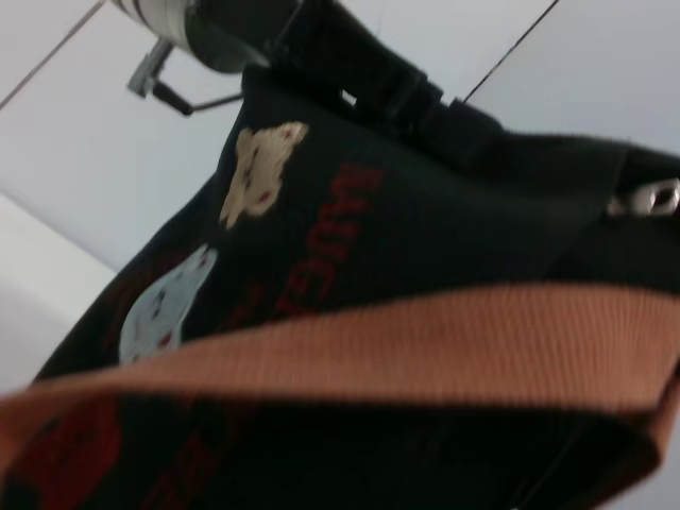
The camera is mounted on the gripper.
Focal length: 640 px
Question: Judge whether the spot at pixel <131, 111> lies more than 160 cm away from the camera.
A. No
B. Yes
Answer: A

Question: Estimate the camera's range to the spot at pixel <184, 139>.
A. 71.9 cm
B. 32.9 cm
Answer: A

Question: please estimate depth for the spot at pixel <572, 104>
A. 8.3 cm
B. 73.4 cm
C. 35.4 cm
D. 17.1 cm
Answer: B

